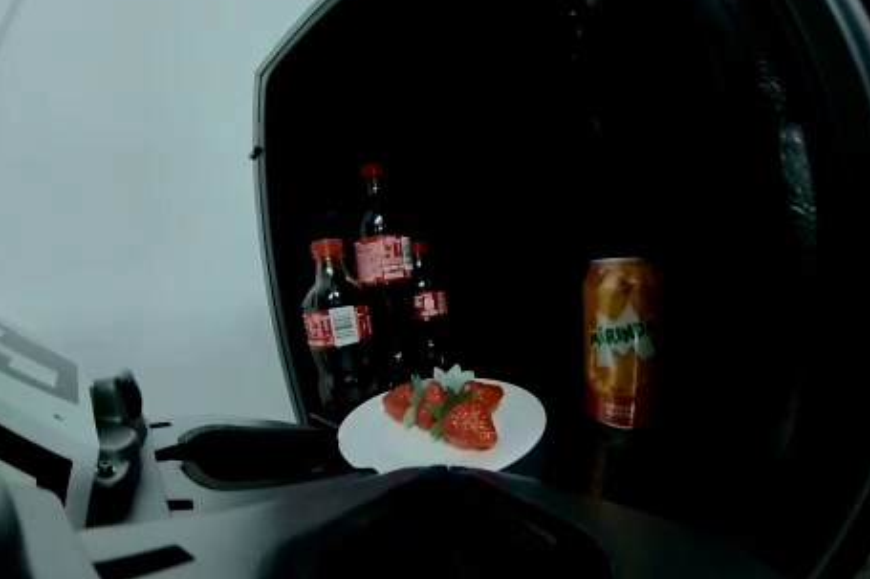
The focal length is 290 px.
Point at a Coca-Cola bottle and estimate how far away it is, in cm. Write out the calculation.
Pixel: (337, 321)
Opposite edges: (307, 331), (369, 322)
Apparent span = √((369 − 307)² + (331 − 322)²) = 63 px
Physical span ≈ 5.4 cm
Distance from the camera = focal length × physical span ÷ apparent span = 290 × 5.4 ÷ 63 = 24.9 cm
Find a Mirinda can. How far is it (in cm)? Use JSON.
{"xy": [622, 287], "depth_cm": 15.2}
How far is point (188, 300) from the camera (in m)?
0.418
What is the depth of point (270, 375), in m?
0.547
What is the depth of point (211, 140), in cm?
40.7
